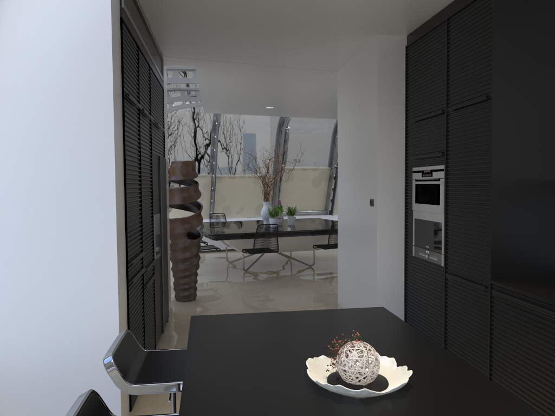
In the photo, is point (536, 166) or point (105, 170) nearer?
point (105, 170)

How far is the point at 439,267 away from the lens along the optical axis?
3939 mm

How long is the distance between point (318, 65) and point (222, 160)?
222 inches

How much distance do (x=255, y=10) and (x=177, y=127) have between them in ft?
22.3

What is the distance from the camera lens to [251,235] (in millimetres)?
7640

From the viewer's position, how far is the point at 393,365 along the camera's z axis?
166cm

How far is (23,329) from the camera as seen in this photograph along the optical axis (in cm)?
274

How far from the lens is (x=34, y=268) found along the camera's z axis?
2.73 metres

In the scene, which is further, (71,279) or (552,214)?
(552,214)

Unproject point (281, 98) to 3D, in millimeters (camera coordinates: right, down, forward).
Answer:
(57, -1770, 7753)

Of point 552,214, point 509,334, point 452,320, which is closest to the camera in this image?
point 509,334

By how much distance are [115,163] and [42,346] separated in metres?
1.13

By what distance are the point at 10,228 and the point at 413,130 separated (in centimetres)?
332

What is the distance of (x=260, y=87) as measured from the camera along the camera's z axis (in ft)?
22.6

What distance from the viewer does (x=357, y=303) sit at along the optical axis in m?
5.26

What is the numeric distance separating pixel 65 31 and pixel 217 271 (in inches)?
239

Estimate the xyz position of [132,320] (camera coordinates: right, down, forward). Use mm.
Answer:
(-966, 753, 3202)

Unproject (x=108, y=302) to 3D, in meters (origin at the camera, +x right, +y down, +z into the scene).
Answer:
(-0.98, 0.55, 2.79)

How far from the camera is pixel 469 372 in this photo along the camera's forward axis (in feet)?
5.42

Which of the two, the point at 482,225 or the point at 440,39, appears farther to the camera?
the point at 440,39

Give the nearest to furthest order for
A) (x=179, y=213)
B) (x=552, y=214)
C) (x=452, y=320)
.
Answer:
(x=552, y=214) < (x=452, y=320) < (x=179, y=213)

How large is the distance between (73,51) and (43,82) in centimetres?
25

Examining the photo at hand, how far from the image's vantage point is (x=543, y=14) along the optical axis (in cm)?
319
